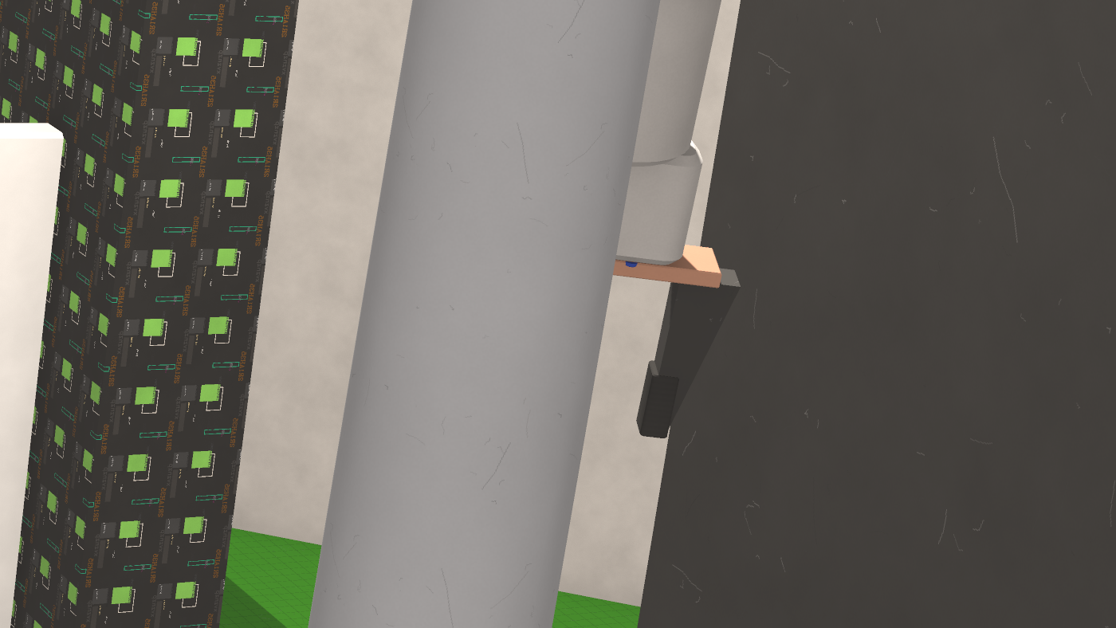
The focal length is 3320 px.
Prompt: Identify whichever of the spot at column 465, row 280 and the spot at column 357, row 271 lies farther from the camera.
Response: the spot at column 357, row 271

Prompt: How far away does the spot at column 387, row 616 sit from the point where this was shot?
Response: about 92.9 cm

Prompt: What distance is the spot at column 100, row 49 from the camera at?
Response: about 278.9 cm

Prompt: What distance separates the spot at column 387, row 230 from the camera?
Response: about 93.5 cm

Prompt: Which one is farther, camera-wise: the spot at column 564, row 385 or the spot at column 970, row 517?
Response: the spot at column 970, row 517

